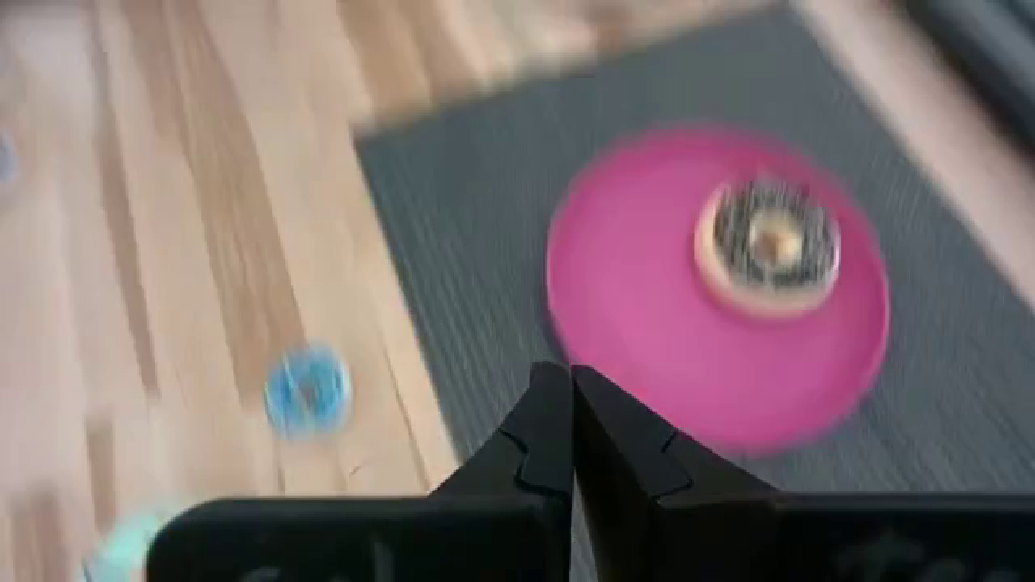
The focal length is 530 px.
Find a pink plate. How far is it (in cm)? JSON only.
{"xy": [749, 380], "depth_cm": 29.9}
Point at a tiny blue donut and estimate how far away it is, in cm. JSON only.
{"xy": [311, 385], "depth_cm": 29.1}
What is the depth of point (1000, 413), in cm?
29.8
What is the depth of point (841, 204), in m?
0.315
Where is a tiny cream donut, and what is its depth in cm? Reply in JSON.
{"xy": [767, 236], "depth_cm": 30.1}
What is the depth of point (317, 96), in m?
0.378
